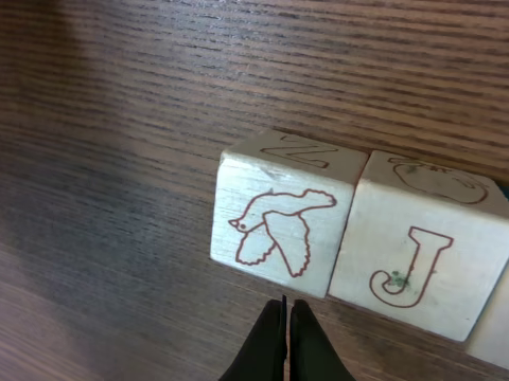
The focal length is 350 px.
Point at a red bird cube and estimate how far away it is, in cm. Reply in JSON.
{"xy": [280, 228], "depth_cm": 7.6}
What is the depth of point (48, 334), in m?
0.18
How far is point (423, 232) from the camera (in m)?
0.07
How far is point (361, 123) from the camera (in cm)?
9.2
